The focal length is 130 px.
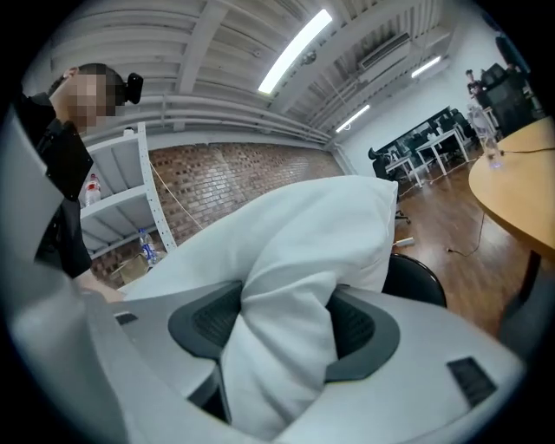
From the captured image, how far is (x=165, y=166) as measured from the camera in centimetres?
110.8

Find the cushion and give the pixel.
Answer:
[286,304]

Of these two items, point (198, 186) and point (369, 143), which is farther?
point (369, 143)

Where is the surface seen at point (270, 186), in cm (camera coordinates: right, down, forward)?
(-13.1, -48.8, 196.8)

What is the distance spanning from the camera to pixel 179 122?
1.206 metres

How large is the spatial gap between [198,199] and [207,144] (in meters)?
0.887

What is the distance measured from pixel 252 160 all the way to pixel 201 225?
4.245ft

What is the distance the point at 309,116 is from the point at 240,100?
6.840ft

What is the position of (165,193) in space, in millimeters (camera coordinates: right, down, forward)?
(-1121, -246, 1047)

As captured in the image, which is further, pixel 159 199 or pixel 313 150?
pixel 313 150

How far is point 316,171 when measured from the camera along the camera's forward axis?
10.522 feet

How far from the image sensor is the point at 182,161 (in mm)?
1251

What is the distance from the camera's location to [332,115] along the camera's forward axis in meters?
2.859

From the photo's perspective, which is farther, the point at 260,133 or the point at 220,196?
the point at 260,133

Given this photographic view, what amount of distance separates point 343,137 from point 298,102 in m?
2.661

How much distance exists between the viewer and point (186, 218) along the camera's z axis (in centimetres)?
111.5

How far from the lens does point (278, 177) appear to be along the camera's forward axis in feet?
7.171

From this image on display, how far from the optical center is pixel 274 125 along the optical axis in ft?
6.946
